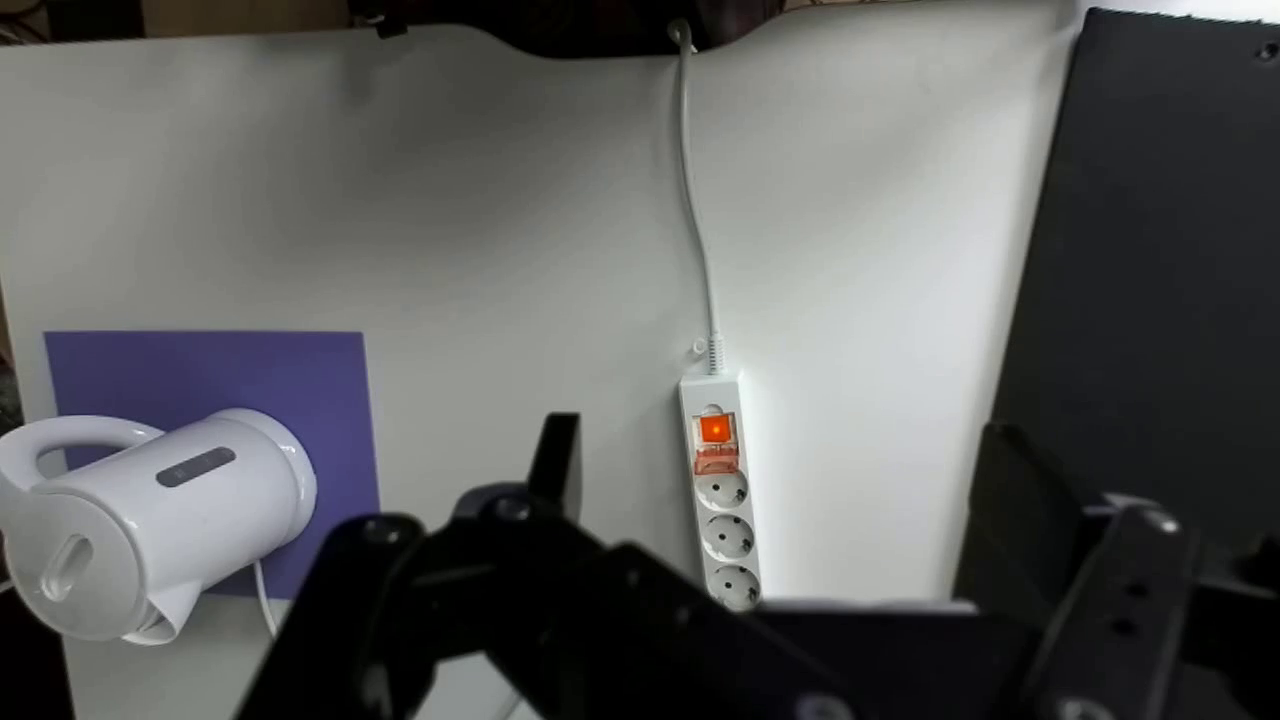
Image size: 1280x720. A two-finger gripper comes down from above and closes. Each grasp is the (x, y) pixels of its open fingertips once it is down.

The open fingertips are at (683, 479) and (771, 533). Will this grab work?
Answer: Yes

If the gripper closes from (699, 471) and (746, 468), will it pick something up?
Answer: No

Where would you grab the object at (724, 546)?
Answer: [[682, 473], [763, 466]]

